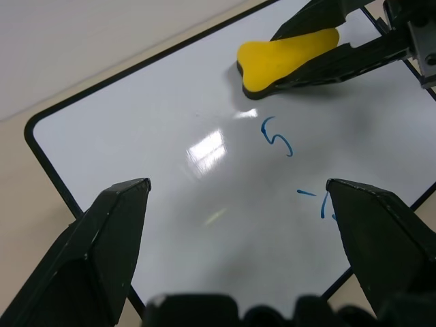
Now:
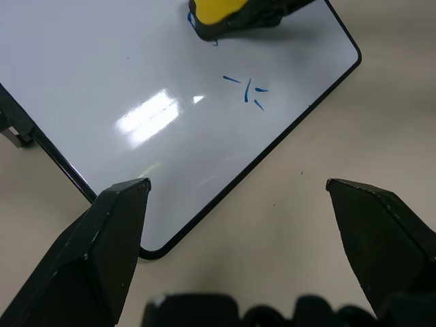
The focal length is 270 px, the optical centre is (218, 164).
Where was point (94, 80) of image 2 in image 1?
[164, 197]
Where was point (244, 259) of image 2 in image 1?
out of view
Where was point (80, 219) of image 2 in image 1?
on the gripper
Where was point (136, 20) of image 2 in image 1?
[206, 133]
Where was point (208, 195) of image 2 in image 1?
hidden
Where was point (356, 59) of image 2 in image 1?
out of view
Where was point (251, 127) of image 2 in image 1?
[318, 237]
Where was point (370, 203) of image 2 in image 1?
on the gripper
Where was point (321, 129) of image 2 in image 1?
hidden
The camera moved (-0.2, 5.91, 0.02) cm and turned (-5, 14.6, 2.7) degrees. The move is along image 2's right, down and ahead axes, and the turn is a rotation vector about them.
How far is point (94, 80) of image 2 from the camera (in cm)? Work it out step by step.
Same point in image 1: (164, 197)
Lens distortion: small
With the camera's turn undone = (164, 197) rotated by (5, -14.6, -2.7) degrees = (89, 179)
Disparity in y = 179 - 80 = 99 px
Pixels from centre = 179 - 164 = 15 px
Depth = (focal length * move down - pixels from centre * move ahead) / disparity = (270 * 5.91 - 15 * 0.02) / 99 = (1595.7 - 0.3) / 99 = 1595.4 / 99 = 16.1 cm
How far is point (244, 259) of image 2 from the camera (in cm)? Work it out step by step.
Same point in image 1: out of view, so can't triangulate
Depth: about 15.9 cm
